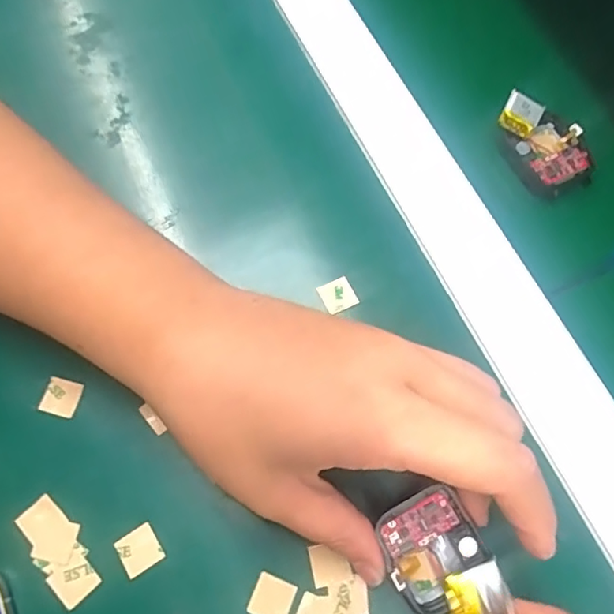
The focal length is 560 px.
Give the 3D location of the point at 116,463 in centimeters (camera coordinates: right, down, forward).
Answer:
(-8.0, 6.6, 23.3)

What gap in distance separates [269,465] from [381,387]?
0.152 feet

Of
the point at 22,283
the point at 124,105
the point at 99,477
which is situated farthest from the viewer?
the point at 124,105

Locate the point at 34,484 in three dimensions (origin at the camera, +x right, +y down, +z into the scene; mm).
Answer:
(-112, 73, 229)

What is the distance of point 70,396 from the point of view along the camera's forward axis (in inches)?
9.48

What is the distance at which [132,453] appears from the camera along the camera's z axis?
234 mm

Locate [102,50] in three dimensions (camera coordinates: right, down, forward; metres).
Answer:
(-0.113, -0.142, 0.307)

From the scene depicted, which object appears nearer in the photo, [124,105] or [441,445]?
[441,445]

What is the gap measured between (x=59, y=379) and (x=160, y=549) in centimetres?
8.5

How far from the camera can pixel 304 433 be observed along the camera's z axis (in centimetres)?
17.3

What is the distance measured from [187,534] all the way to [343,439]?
0.308ft

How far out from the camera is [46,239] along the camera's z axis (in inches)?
8.04

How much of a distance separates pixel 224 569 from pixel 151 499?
4.0 cm

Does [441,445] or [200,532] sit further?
[200,532]

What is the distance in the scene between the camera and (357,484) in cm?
24.0

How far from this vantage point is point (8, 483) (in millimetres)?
230

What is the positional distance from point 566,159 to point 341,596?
237 mm

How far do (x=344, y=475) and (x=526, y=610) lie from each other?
8.4 centimetres

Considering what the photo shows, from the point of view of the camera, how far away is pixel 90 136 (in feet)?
0.95

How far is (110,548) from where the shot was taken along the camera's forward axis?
221 mm

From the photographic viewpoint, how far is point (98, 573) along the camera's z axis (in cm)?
21.8

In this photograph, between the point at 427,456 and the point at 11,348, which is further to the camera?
the point at 11,348

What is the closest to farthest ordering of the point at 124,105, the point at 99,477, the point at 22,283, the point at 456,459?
the point at 456,459
the point at 22,283
the point at 99,477
the point at 124,105
